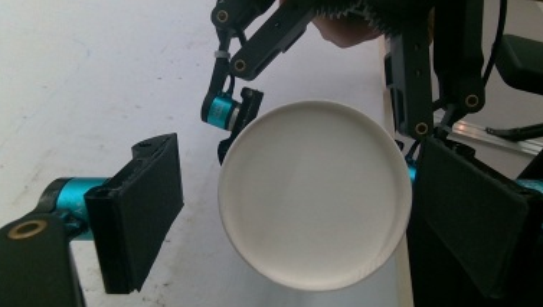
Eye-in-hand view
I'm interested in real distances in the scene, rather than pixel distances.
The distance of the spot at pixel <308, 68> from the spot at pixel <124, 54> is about 19 centimeters.
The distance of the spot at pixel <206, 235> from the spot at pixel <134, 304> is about 6 centimeters.
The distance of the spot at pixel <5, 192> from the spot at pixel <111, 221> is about 21 centimeters.
